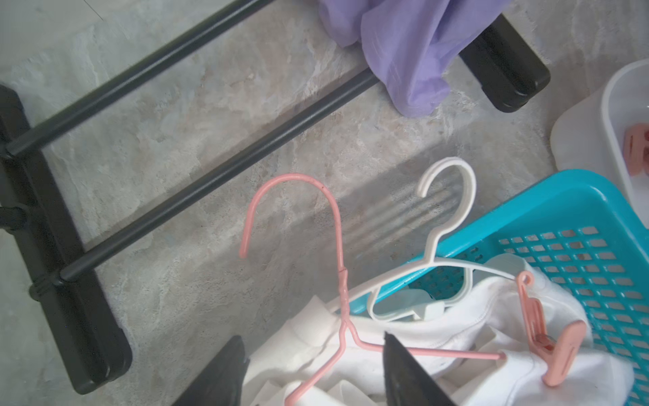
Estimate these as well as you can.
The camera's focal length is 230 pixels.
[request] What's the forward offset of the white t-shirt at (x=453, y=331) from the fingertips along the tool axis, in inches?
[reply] I'd say 2.1 inches.
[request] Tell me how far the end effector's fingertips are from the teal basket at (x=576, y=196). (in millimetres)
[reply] 218 millimetres, roughly.
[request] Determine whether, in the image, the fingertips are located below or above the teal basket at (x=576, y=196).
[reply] The fingertips appear below the teal basket at (x=576, y=196) in the image.
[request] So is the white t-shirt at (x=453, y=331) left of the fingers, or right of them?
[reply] My answer: right.
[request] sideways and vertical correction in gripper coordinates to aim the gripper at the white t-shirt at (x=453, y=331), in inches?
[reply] Move the gripper 4.1 inches right and 2.5 inches down.
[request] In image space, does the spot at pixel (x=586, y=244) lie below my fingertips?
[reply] No.
